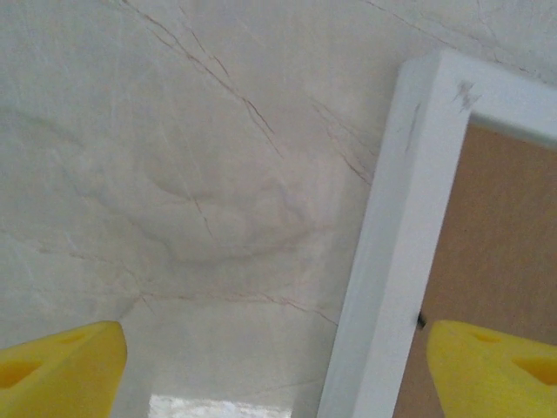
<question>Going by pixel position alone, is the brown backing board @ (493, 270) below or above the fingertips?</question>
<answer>above</answer>
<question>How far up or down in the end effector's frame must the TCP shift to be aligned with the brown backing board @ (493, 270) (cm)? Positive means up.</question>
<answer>-2.3</answer>
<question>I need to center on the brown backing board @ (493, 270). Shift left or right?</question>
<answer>right</answer>
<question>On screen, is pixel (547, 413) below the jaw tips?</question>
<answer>yes</answer>
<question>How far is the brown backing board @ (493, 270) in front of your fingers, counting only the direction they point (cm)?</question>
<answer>6.2</answer>
